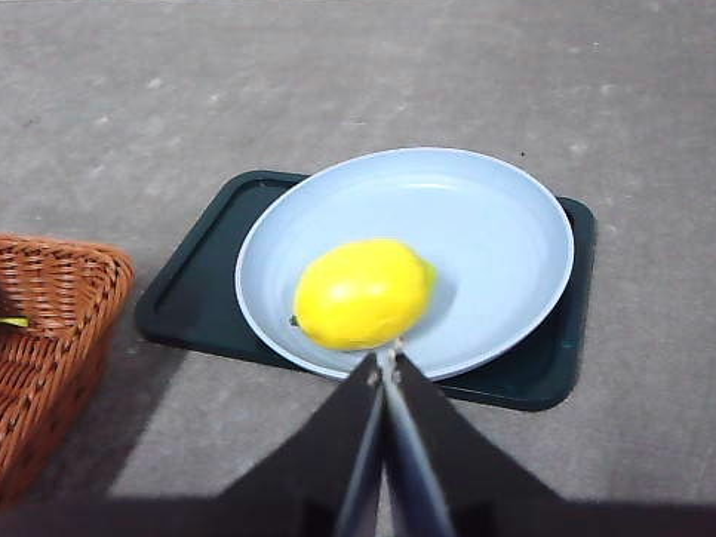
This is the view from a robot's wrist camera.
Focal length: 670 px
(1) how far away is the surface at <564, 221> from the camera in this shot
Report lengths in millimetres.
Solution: 381mm.
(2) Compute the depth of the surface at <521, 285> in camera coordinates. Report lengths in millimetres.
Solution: Approximately 380mm.
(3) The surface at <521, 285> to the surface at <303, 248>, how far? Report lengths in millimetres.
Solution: Best guess: 139mm.
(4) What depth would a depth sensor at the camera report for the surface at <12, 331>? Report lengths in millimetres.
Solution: Its depth is about 427mm.
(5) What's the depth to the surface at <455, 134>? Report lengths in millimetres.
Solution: Somewhere near 524mm.
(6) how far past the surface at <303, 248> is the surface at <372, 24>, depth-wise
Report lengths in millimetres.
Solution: Around 258mm deeper.
